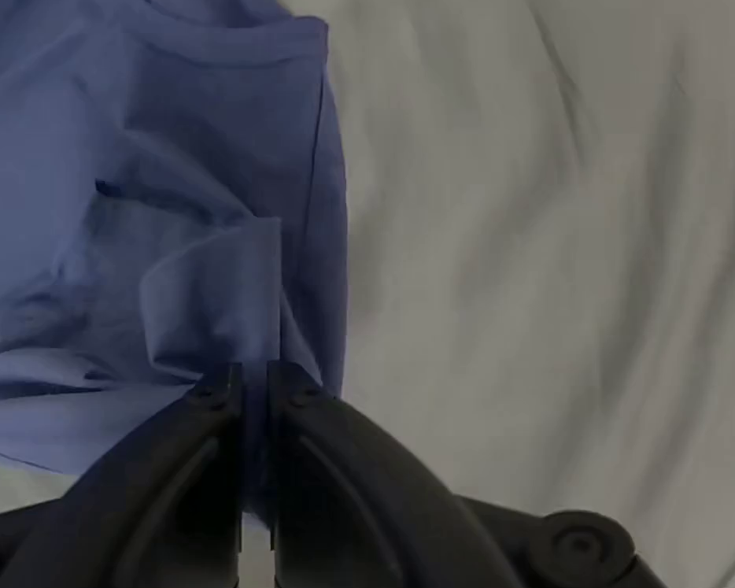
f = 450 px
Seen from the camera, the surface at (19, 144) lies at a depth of 19.4 centimeters.
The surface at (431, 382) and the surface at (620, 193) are 10.7 centimeters apart.
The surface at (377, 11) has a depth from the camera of 17.7 centimeters.
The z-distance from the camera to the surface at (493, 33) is 17.3 centimeters.
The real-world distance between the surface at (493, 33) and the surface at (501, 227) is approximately 8.6 centimeters.
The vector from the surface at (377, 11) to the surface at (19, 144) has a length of 21.7 centimeters.
